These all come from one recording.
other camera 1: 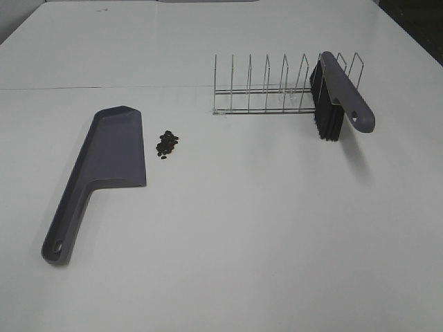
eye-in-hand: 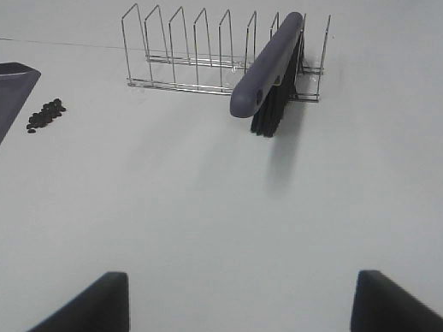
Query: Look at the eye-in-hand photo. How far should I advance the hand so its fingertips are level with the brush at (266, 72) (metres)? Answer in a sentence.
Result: I'd say 0.370m.
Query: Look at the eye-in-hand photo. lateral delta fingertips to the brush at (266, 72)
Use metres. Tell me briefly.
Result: Roughly 0.035m right for the brush at (266, 72).
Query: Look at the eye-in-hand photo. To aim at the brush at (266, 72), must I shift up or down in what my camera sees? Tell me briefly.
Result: Up, toward the brush at (266, 72).
